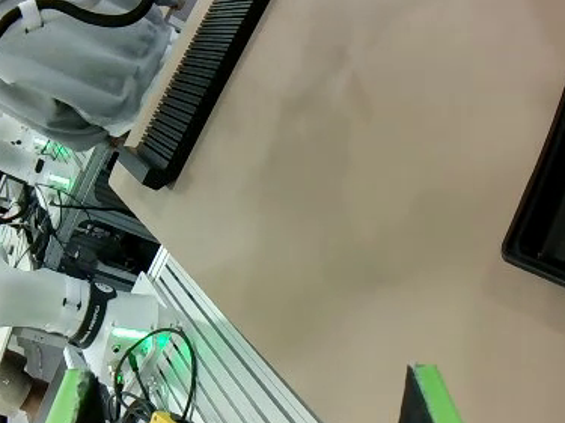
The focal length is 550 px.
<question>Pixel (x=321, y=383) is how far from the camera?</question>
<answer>Approx. 44.3 centimeters</answer>
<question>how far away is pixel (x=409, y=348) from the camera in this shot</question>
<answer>Approx. 39.0 centimeters</answer>
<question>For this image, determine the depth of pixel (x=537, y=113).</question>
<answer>Approx. 37.5 centimeters</answer>
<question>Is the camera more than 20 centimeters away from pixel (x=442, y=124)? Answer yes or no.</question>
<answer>Yes</answer>
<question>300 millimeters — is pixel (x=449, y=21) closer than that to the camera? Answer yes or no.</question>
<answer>No</answer>
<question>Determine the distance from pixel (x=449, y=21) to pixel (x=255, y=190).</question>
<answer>Approx. 29.3 centimeters</answer>
